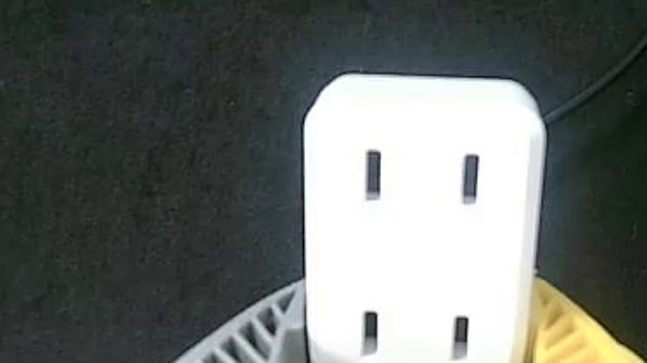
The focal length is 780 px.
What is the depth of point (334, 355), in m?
0.114
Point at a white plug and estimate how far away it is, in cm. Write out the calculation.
Pixel: (422, 165)
Opposite edges: (307, 266), (532, 273)
Apparent size = sqrt((532 - 307)^2 + (273 - 266)^2) = 225 px
Physical size ≈ 3.1 cm
Depth = focal length * physical size / apparent size = 780 * 3.1 / 225 = 10.7 cm
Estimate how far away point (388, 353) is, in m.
0.113
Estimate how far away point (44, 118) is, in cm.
24.3
